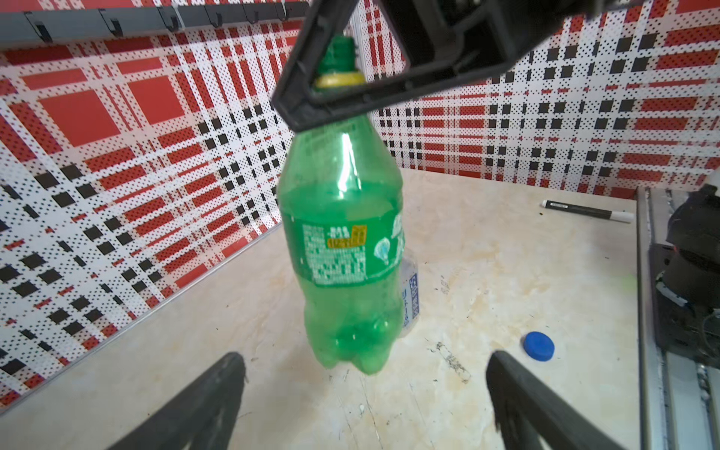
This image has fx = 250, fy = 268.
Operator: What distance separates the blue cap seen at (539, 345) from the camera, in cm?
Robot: roughly 32.6 centimetres
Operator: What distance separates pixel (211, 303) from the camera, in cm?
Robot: roughly 51.1 centimetres
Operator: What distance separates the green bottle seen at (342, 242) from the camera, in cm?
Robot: roughly 10.7 centimetres
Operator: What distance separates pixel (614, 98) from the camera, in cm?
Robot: roughly 52.0 centimetres
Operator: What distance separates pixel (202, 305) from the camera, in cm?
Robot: roughly 51.0 centimetres
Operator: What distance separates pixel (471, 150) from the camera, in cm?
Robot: roughly 75.2 centimetres
